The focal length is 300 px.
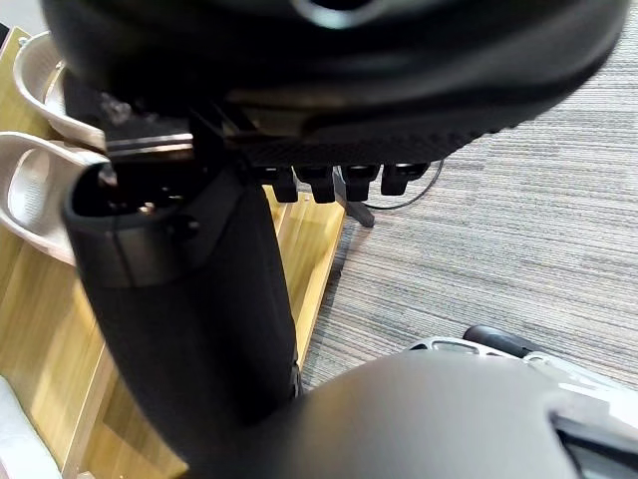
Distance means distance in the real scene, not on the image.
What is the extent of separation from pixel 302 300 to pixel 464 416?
0.487 m

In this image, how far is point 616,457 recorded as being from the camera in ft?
0.221

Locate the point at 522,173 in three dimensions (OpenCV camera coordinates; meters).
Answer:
(0.352, -0.124, 0.533)

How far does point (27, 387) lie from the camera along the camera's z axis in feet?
0.878

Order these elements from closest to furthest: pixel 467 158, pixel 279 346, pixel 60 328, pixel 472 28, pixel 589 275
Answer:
pixel 472 28 → pixel 279 346 → pixel 60 328 → pixel 589 275 → pixel 467 158

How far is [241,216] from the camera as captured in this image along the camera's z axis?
0.058m

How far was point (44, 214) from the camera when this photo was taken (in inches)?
9.44

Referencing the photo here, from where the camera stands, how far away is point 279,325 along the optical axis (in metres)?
0.064

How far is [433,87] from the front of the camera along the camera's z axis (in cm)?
4.6

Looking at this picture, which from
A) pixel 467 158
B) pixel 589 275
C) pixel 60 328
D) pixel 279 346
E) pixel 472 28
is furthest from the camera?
pixel 467 158

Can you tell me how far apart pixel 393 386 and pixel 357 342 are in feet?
1.779

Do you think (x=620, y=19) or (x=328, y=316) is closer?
(x=620, y=19)

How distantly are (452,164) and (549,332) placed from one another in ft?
1.097

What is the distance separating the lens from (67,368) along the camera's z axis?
24.7cm

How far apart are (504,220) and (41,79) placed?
2.045 ft

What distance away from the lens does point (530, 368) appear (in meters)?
0.087

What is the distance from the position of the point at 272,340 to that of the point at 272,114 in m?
0.043

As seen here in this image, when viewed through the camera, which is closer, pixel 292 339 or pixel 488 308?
pixel 292 339

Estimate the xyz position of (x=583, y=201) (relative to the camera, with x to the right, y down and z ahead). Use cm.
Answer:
(42.2, -6.8, 48.7)

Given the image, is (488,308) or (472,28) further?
(488,308)

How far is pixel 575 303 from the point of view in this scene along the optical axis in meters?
0.464

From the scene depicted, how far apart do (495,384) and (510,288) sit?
50.3 cm

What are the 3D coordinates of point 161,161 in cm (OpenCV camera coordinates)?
(-2.7, -1.3, 5.0)
